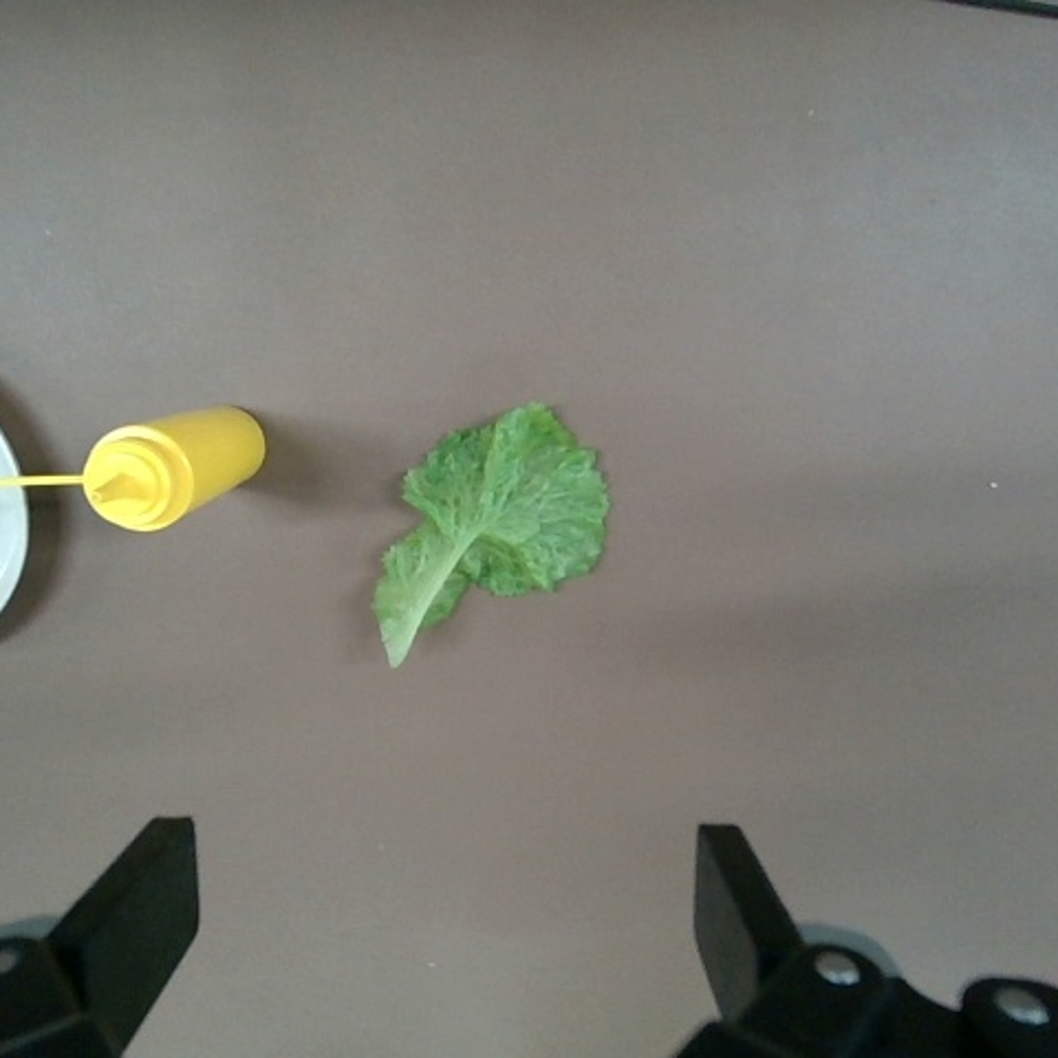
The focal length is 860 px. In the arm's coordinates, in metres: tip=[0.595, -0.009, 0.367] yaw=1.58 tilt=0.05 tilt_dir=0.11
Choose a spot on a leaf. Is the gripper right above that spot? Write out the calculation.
Leaf: at (508, 494)
Spot straight below the gripper: (482, 534)
Offset right in the picture ≈ 0.015 m
Offset up in the picture ≈ 0.023 m
Picture right, in the arm's axes = (cos(yaw), sin(yaw)) = (cos(1.58), sin(1.58)) = (-0.009, 1.000)
Picture up, in the arm's axes = (-sin(yaw), cos(yaw)) = (-1.000, -0.009)
Move = offset right * picture right + offset up * picture up = 0.015 * (-0.009, 1.000) + 0.023 * (-1.000, -0.009) = (-0.023, 0.015) m
New position = tip + move = (0.595, -0.009) + (-0.023, 0.015) = (0.572, 0.006) m
Length of the move = sqrt((-0.023)^2 + 0.015^2) = 0.027 m
Lined up (within 0.02 m)? 0.027 >= 0.02, so no
